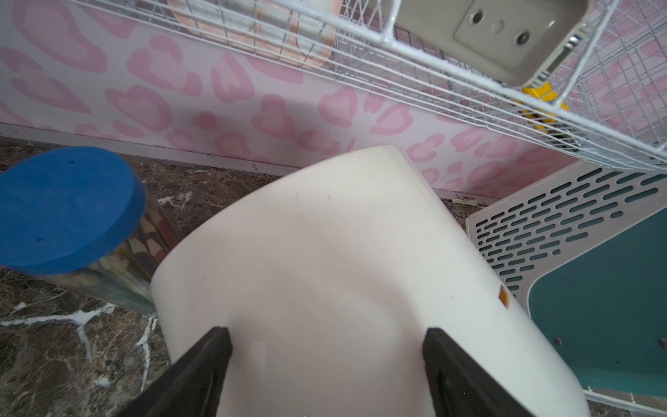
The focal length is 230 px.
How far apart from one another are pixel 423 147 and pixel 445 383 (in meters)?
0.357

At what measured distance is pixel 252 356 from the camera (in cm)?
8.9

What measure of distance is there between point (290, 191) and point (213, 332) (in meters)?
0.062

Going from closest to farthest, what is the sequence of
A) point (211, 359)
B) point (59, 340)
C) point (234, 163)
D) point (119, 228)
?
point (211, 359) → point (119, 228) → point (59, 340) → point (234, 163)

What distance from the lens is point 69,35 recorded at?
0.220 metres

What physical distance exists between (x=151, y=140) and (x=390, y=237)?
0.373m

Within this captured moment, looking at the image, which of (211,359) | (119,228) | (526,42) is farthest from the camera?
(119,228)

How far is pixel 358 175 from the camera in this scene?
4.84 inches

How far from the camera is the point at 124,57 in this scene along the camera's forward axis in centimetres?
23.9

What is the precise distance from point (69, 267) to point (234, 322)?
9.5 centimetres

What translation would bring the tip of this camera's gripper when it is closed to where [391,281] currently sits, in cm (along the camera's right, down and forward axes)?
(2.8, -2.1, 0.5)

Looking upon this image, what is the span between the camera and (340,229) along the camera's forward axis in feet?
0.350

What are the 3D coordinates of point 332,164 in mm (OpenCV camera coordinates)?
(3, -21, 121)

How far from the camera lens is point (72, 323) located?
0.251 meters

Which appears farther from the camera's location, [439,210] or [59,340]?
[59,340]

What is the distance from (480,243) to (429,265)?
412 mm

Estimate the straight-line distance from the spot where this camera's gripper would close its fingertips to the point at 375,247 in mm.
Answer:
42

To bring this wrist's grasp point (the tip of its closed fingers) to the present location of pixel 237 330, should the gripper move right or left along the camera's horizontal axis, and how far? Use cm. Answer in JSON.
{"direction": "left", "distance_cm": 3.5}

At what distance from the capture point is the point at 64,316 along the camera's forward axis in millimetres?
251

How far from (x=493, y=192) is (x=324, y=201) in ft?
1.826

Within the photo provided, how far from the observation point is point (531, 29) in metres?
0.098

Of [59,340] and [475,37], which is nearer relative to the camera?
[475,37]

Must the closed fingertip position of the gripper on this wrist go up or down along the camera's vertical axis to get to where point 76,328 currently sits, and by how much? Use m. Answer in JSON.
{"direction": "down", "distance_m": 0.071}

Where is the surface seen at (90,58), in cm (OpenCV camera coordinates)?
(-24.0, -14.4, 23.8)

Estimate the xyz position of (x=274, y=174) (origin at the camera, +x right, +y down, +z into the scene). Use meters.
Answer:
(-0.087, -0.053, 0.394)

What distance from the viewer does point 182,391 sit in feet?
0.216

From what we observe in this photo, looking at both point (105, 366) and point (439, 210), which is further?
point (105, 366)
